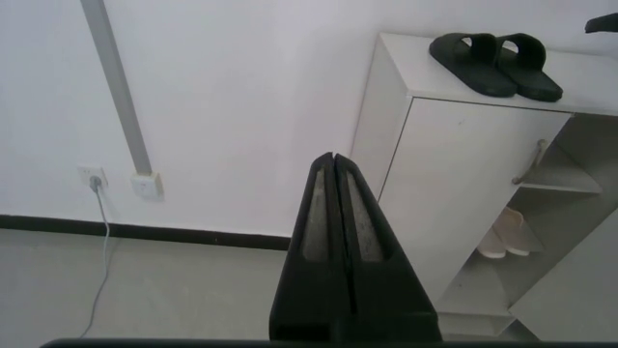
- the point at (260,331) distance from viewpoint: 82.3 centimeters
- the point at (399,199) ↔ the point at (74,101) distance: 71.4 centimeters
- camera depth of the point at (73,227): 93.2 centimeters
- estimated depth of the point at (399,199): 52.1 centimeters
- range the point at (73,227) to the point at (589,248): 129.7 centimeters
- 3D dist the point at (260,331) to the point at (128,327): 33.5 centimeters
